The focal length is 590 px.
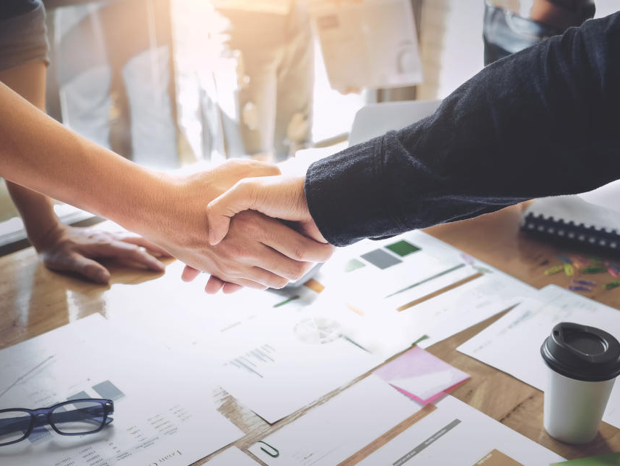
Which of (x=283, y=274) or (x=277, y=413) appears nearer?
(x=277, y=413)

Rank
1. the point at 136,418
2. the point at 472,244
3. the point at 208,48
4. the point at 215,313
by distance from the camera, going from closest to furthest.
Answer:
the point at 136,418, the point at 215,313, the point at 472,244, the point at 208,48

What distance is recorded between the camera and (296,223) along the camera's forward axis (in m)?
0.96

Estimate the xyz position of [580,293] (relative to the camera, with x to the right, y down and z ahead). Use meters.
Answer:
(0.47, 0.10, 1.03)

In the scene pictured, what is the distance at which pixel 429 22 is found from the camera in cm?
209

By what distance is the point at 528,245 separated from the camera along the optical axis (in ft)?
3.93

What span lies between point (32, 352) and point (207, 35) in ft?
4.67

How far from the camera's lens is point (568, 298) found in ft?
3.32

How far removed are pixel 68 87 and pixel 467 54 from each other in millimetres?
1575

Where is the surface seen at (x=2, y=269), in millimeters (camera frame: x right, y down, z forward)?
(-572, 67, 1109)

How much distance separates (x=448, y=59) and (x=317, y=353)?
1.51 meters

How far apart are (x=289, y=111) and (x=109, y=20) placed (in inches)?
31.2

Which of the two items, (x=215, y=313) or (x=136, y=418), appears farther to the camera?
(x=215, y=313)

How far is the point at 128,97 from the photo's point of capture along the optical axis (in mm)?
2437

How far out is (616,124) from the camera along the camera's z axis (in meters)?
0.67

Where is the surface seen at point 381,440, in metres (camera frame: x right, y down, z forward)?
(0.09, 0.25, 0.72)

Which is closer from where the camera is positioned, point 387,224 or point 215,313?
point 387,224

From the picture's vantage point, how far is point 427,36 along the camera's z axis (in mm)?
2113

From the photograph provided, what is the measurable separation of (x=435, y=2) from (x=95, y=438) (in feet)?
5.99

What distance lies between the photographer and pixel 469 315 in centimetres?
96

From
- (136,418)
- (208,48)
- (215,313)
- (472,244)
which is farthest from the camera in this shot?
(208,48)

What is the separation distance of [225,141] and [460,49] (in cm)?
87

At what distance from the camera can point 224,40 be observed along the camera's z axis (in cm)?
201
